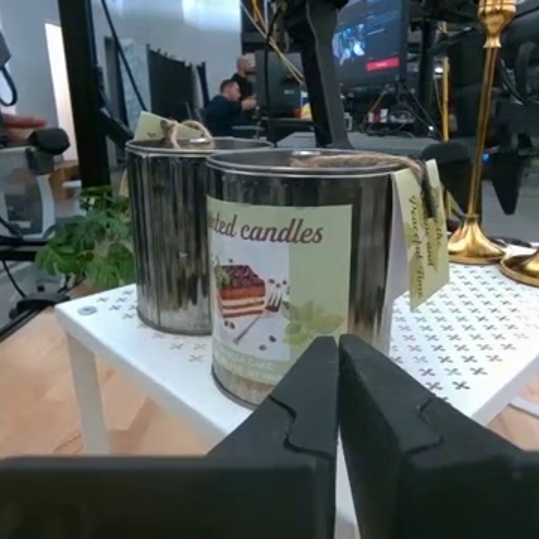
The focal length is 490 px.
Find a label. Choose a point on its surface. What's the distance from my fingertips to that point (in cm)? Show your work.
Where the fingertips would meet: pixel (339, 354), depth ≈ 10.9 cm
Label: pixel (282, 246), depth ≈ 15.7 cm
Ahead = object depth - fingertip depth = 15.7 - 10.9 = 4.8 cm
Right of the fingertips ≈ -1.4 cm
Down from the fingertips ≈ -2.7 cm
Total distance = √(ahead² + right² + down²) = √(4.8² + (-1.4)² + (-2.7)²) = 5.7 cm
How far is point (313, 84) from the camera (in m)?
0.706
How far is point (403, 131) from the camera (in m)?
1.263
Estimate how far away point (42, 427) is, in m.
0.389
